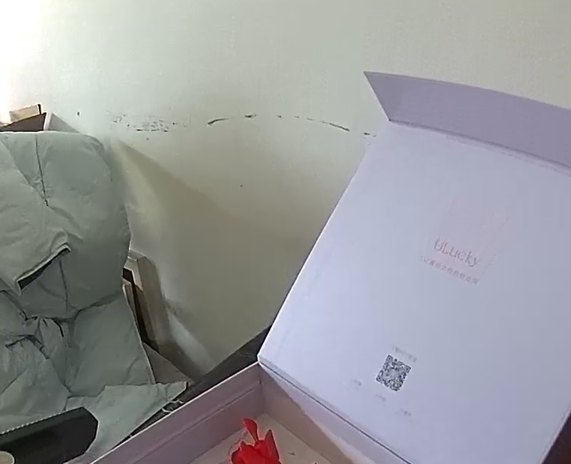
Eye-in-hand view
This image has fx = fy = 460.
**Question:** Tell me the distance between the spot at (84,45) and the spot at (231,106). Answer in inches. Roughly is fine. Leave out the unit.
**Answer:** 18

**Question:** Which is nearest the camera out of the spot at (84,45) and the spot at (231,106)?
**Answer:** spot at (231,106)

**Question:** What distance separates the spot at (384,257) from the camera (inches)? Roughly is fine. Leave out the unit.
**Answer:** 13

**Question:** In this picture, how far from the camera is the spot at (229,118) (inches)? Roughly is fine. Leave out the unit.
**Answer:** 25

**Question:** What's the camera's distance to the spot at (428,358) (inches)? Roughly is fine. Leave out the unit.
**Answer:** 11

